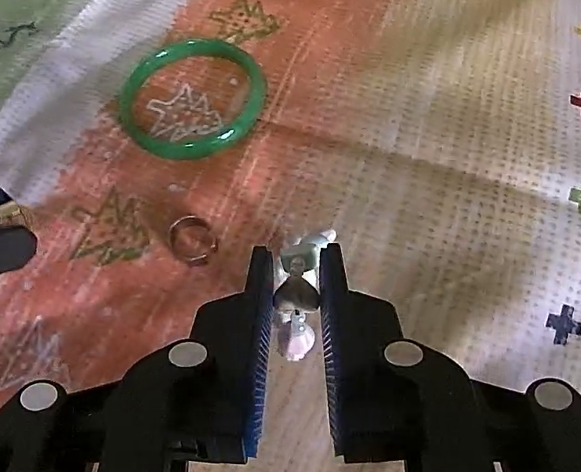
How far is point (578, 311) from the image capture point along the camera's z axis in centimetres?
16.7

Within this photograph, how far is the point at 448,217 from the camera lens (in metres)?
0.189

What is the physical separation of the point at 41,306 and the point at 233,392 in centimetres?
14.8

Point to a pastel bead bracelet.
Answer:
(298, 303)

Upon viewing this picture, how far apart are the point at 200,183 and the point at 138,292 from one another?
0.055 metres

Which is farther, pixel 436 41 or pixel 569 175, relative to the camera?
pixel 436 41

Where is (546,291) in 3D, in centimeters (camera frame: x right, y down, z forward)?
(10.0, 2.5, 17.1)

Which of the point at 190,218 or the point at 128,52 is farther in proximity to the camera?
the point at 128,52

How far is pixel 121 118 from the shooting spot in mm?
227

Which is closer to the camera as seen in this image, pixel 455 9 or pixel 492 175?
pixel 492 175

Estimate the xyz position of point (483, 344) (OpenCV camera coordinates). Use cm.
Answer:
(7.1, 4.3, 16.8)

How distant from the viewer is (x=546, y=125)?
0.657 ft

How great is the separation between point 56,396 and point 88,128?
186 millimetres

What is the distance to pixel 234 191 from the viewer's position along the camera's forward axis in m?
0.206

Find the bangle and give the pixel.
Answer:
[192, 99]

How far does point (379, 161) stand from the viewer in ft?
0.669

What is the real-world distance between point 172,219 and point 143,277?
1.10 inches

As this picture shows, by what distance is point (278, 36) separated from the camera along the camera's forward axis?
9.50 inches

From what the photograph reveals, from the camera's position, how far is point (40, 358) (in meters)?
0.179

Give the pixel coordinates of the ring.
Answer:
(192, 237)
